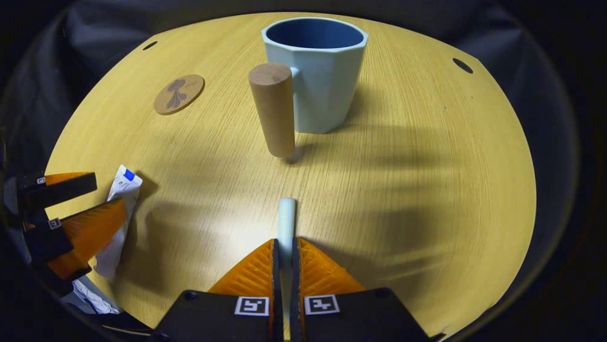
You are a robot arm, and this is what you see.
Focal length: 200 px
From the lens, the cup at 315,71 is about 10.8 cm away.
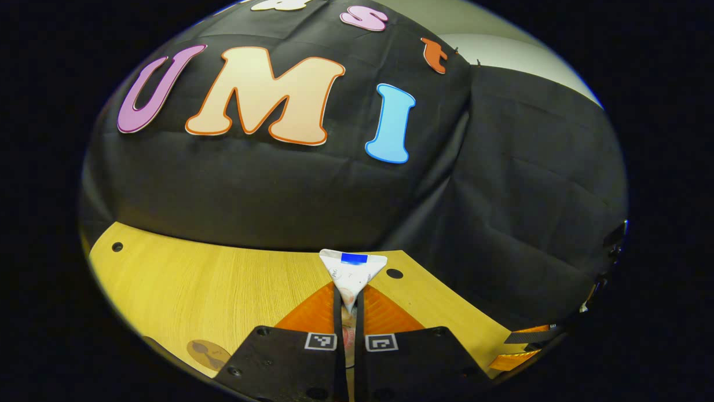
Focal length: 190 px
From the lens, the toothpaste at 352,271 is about 12.7 cm away.
